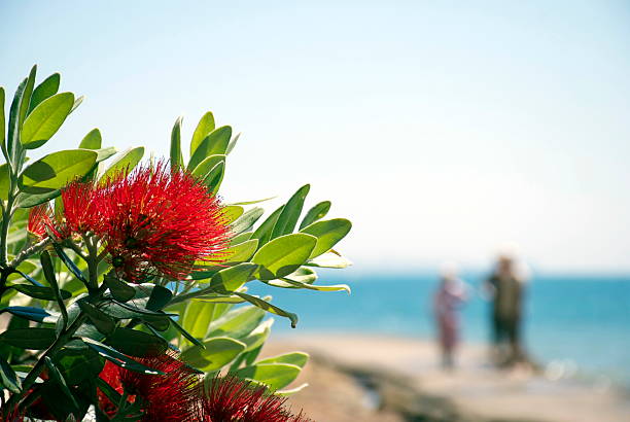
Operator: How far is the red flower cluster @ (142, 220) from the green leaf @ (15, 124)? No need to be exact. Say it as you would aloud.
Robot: thirteen centimetres
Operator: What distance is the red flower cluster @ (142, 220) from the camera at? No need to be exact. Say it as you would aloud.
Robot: sixty-seven centimetres
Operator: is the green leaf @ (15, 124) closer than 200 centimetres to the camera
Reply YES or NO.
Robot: YES
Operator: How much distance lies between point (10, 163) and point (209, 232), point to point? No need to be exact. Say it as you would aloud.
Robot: fifteen centimetres
